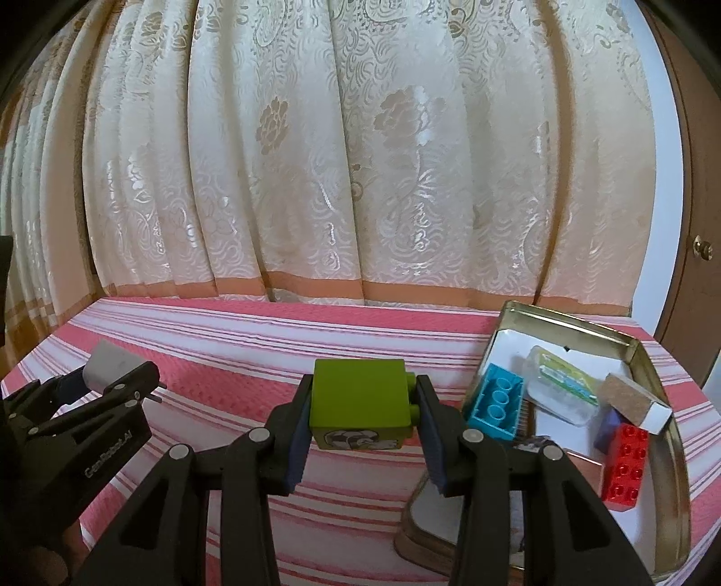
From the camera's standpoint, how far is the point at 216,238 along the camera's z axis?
1.188 feet

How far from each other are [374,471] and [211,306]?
1.183 feet

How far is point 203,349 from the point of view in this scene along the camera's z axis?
29.5cm

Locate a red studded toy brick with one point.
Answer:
(627, 464)

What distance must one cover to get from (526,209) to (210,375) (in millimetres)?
438

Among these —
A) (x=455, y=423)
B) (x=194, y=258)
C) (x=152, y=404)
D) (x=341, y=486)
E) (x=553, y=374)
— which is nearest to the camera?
(x=455, y=423)

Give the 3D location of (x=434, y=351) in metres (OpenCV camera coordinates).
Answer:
(0.079, 0.046, 0.300)

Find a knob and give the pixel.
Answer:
[703, 248]

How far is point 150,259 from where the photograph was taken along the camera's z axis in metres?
0.400

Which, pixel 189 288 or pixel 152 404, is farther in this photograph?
pixel 189 288

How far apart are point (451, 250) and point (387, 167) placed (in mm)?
139

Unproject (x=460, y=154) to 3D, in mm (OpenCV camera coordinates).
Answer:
(120, -193, 289)

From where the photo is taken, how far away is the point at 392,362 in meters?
0.112

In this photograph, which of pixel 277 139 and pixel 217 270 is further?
pixel 217 270

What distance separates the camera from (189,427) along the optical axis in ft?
0.620

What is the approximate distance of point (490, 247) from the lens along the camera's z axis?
1.167ft

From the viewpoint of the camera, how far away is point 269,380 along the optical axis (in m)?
0.255

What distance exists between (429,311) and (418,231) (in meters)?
0.113

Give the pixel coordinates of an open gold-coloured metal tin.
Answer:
[667, 451]

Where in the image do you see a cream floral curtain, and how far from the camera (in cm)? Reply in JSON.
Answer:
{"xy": [361, 158], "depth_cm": 32.2}

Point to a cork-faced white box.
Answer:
(636,401)

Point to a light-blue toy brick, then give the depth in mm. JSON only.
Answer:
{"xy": [496, 401], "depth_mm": 161}

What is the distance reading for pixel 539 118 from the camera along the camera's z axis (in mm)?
239
